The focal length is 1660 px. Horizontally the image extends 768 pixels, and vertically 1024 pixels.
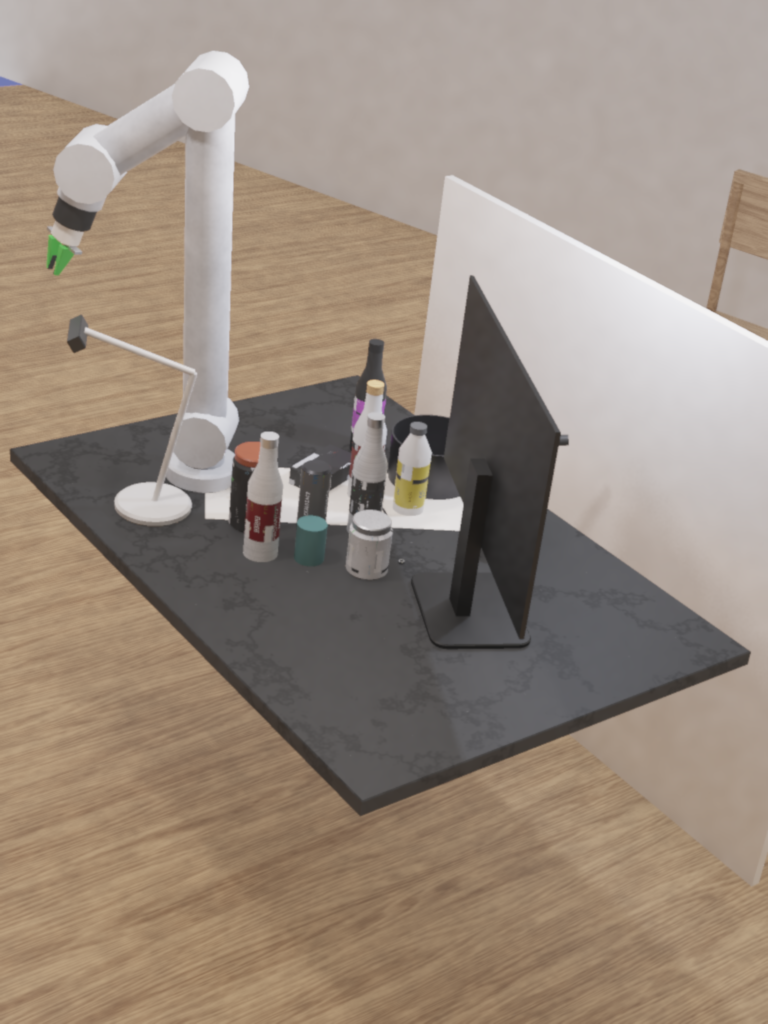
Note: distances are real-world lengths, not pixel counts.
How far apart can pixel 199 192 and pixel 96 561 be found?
1361 millimetres

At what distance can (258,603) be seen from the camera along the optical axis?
2.754 meters

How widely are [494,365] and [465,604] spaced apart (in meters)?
0.407

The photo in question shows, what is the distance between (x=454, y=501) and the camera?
10.252 ft

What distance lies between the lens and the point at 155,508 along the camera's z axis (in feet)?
9.679

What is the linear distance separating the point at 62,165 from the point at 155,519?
2.055 ft

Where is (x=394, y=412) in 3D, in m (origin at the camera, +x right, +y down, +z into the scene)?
(0.022, -0.205, 3.424)

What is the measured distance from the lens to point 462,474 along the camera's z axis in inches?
111.59

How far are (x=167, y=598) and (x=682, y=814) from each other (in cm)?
119.5

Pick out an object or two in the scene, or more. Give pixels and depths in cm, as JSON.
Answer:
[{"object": "bottle", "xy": [412, 472], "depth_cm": 301.3}, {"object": "cylinder", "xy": [310, 541], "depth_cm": 284.5}]

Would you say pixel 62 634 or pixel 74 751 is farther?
pixel 62 634

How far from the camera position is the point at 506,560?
2560 mm

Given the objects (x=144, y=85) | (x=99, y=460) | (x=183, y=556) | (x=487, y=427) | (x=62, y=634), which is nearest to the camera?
(x=487, y=427)

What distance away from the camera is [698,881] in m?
3.177

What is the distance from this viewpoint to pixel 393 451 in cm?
313.0

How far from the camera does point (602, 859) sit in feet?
10.505

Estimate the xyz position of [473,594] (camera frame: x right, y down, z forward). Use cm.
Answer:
(14.8, 13.7, 274.9)

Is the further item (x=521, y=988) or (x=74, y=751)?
(x=74, y=751)
